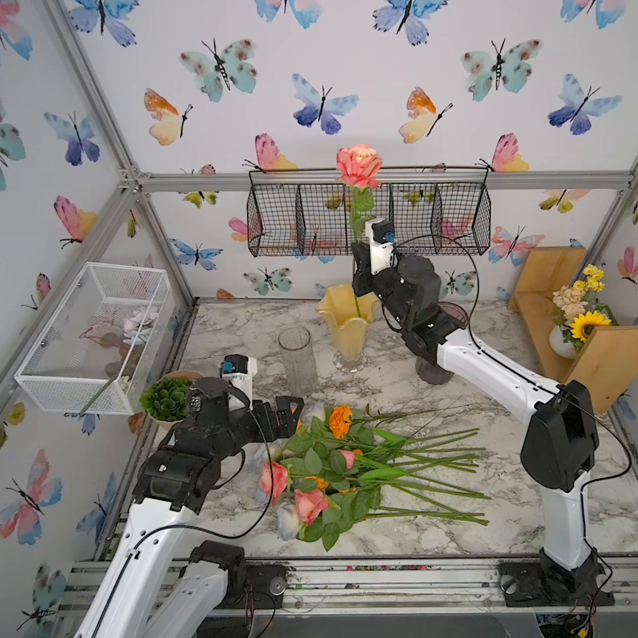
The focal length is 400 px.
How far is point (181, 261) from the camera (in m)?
1.163
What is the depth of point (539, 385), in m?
0.537
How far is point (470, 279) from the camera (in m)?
1.199
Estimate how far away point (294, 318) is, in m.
1.196
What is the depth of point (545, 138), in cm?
90.2
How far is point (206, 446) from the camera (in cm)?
53.4
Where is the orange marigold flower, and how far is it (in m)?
(341, 418), 0.880 m
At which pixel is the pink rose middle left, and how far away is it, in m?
(275, 475), 0.766 m
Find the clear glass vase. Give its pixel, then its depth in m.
(295, 341), 0.955 m
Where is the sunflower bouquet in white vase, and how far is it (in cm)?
(576, 319), 83.8 cm
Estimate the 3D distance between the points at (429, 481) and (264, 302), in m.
0.720
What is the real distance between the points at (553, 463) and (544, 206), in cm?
76.1
